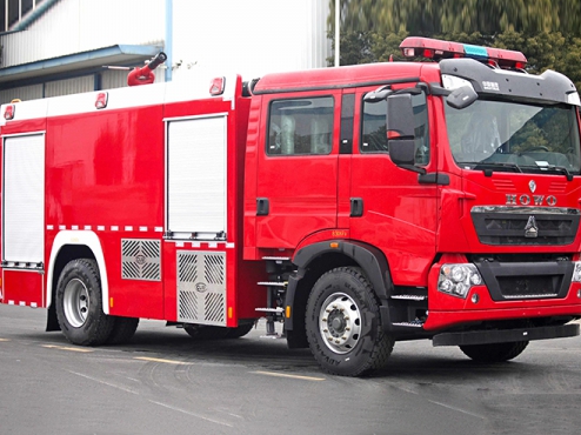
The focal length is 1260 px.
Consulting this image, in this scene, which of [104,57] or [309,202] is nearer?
[309,202]

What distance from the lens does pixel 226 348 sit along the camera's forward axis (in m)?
15.1

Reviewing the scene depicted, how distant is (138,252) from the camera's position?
564 inches

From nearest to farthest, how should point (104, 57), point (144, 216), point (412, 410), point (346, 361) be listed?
point (412, 410)
point (346, 361)
point (144, 216)
point (104, 57)

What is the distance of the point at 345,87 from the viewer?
1214 cm

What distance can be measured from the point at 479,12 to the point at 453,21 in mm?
747

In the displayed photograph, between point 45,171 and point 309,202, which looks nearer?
point 309,202

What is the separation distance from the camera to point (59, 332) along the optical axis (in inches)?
691

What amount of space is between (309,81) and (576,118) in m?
2.74

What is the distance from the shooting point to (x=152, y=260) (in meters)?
14.1

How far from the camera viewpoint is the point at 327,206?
12233mm

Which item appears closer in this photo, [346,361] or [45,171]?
[346,361]

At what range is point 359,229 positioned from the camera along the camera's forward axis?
11985 millimetres

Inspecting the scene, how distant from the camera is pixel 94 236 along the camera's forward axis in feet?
49.3

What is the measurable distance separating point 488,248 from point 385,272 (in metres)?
0.98

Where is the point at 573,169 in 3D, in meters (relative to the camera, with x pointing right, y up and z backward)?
(2.80, 0.47, -12.49)

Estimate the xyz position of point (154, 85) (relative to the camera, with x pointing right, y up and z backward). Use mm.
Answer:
(-1530, 1490, -14199)

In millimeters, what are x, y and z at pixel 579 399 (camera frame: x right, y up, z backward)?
(2451, -1542, -10722)

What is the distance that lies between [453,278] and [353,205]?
125 centimetres

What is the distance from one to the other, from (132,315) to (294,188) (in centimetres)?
305

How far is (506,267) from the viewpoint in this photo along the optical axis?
38.5 ft

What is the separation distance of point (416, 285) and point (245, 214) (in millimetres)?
2291

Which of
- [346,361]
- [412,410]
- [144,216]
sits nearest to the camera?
[412,410]
